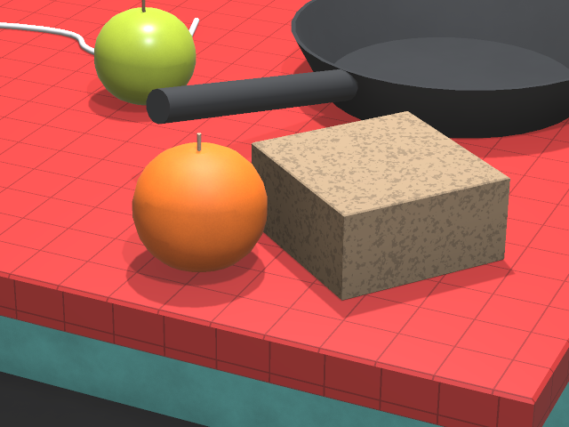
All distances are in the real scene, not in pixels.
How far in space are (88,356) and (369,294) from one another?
1.281m

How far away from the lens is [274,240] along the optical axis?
1033 mm

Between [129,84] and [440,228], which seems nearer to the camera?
[440,228]

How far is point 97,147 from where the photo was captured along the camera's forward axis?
1158 millimetres

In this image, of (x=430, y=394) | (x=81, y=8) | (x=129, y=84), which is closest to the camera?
(x=430, y=394)

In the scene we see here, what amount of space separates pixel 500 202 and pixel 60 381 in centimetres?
134.3

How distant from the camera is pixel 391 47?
132.4cm

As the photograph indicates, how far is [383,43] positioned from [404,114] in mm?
266

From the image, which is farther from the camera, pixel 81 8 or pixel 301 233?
pixel 81 8

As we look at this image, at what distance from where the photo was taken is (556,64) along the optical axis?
129.5 centimetres

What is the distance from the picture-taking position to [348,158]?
101.4 cm

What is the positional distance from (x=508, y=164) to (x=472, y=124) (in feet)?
0.142

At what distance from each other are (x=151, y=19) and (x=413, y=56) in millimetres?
221

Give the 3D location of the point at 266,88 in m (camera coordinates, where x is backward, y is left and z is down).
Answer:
(-1.107, 0.012, -0.080)

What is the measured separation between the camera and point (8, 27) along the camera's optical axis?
136.1 cm

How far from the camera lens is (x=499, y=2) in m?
1.340

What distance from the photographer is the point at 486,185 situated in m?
0.987

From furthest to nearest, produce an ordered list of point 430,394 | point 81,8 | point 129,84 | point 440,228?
point 81,8
point 129,84
point 440,228
point 430,394

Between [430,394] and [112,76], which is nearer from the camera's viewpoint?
[430,394]

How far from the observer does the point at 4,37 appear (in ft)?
4.416

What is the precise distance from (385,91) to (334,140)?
0.431ft

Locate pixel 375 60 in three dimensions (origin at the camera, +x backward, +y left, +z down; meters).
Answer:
(-1.299, -0.069, -0.116)

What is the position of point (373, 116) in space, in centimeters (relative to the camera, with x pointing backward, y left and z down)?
(-118.9, -6.2, -6.7)
